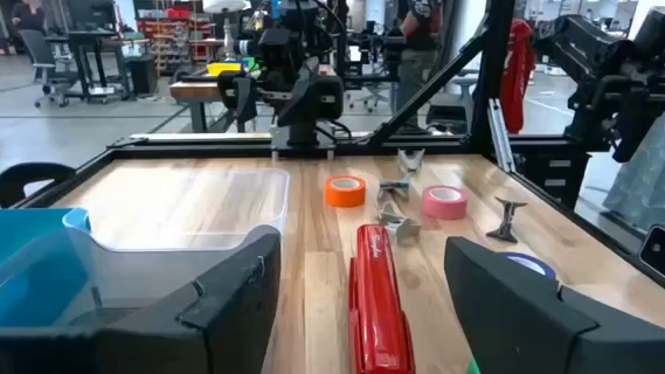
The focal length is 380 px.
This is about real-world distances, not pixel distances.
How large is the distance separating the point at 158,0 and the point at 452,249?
481.2 centimetres

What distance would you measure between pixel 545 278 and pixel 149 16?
16.002ft

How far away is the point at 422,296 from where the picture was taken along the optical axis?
35.3 cm

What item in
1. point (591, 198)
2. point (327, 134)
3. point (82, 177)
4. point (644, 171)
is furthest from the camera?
point (591, 198)

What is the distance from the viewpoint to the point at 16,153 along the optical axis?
3040 millimetres

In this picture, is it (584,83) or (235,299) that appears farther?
(584,83)

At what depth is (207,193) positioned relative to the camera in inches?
22.84

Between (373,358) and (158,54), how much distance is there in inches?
186.41

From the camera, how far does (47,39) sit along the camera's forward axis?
4.096 m

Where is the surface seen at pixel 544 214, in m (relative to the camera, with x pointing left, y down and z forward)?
(-0.302, 0.039, 0.535)

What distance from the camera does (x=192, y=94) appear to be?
180.9 cm

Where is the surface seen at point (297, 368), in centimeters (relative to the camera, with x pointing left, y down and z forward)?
(2.6, 13.4, 27.5)

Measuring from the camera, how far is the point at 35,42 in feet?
13.505

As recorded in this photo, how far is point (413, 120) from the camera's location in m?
0.936

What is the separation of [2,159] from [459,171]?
11.668ft

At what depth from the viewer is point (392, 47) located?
84.72 inches

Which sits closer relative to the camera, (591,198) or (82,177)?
(82,177)

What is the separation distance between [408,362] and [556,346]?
197mm

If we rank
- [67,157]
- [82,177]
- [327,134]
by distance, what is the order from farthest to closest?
1. [67,157]
2. [327,134]
3. [82,177]

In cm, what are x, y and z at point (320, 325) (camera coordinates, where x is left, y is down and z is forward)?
(1.0, 11.7, 31.6)

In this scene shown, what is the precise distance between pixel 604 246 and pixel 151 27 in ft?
15.444

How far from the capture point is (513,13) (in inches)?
26.92

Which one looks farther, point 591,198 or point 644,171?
point 591,198
